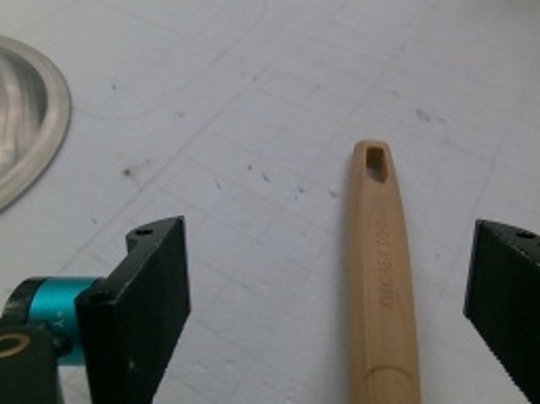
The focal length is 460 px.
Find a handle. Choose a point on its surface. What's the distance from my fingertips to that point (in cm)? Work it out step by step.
Where the fingertips would meet: pixel (323, 256), depth ≈ 11.4 cm
Handle: pixel (384, 371), depth ≈ 13.3 cm
Ahead = object depth - fingertip depth = 13.3 - 11.4 = 1.9 cm
Right of the fingertips ≈ 2.0 cm
Down from the fingertips ≈ 3.5 cm
Distance = √(ahead² + right² + down²) = √(1.9² + 2.0² + 3.5²) = 4.5 cm
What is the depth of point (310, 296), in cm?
16.7
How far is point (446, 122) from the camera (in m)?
0.230
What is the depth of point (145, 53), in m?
0.242
